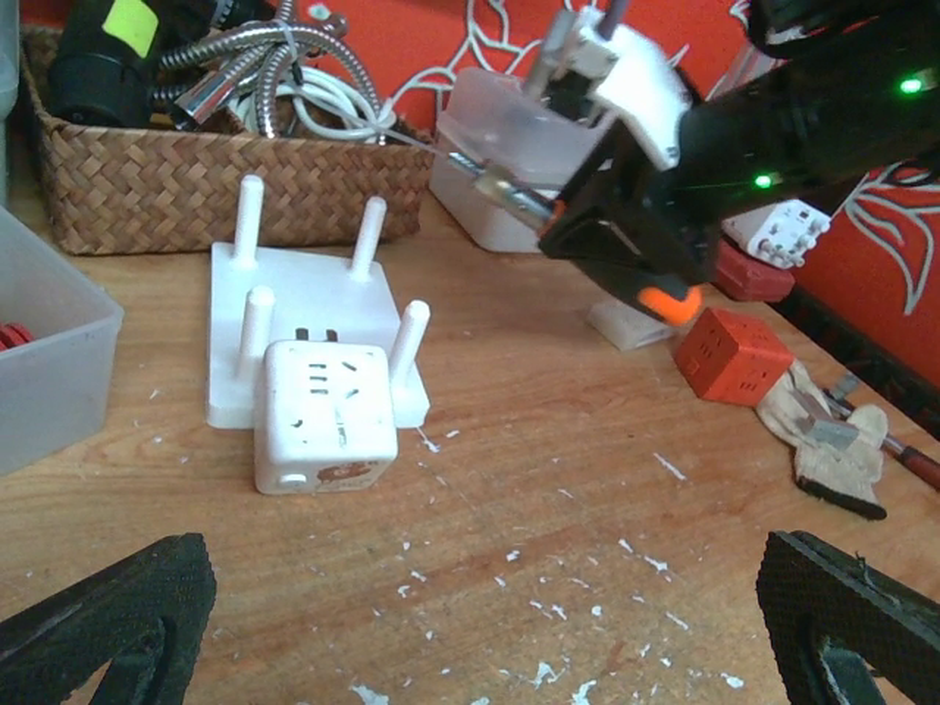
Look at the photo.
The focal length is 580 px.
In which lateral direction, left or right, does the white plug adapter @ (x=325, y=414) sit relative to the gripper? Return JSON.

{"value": "left"}

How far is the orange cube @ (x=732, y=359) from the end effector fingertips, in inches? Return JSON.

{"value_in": 16}

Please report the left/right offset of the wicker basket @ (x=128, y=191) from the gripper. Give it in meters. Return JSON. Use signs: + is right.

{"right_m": -0.22}

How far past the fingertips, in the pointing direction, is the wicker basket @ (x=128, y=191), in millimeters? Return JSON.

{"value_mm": 279}

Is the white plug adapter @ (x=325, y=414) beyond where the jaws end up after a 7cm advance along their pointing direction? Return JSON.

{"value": true}

